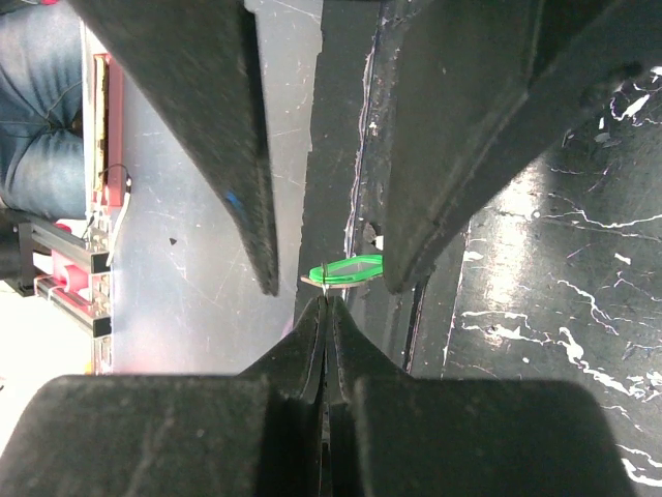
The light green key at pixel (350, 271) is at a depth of 15.3 cm.
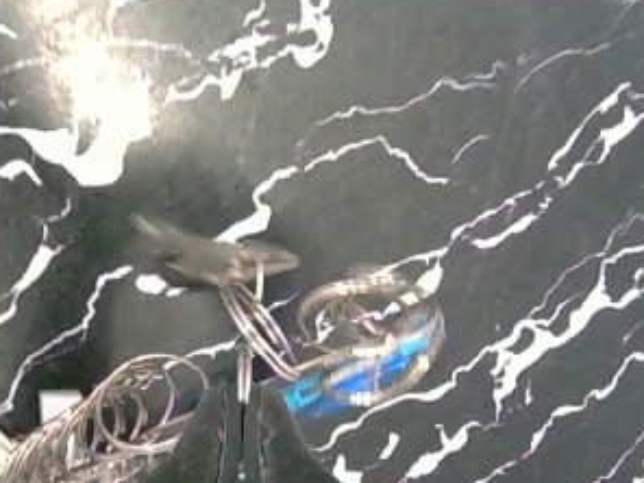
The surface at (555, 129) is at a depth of 33.2 cm.
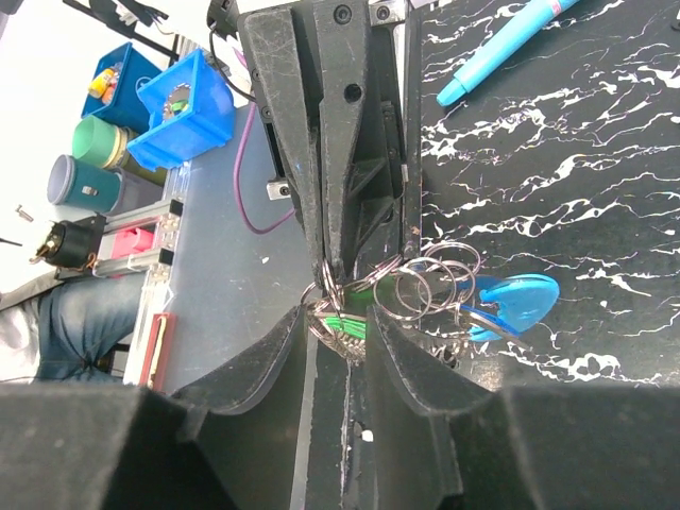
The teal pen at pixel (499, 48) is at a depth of 52.8 cm.
